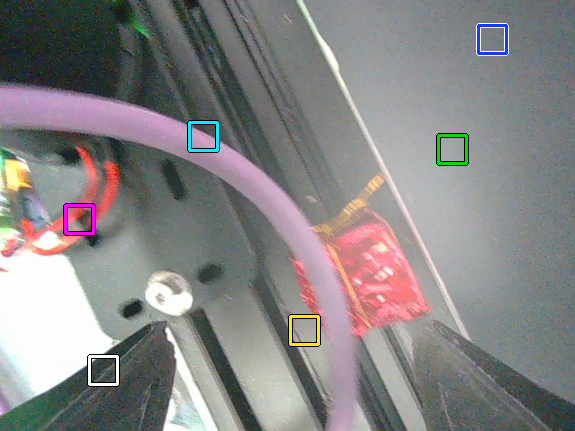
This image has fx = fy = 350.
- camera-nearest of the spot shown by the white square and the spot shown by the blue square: spot shown by the white square
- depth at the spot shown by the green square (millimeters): 116
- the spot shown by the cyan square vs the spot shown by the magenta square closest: spot shown by the cyan square
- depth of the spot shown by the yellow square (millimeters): 129
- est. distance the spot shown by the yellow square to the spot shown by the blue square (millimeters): 116
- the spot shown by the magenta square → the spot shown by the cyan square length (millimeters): 80
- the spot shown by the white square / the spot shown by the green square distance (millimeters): 115
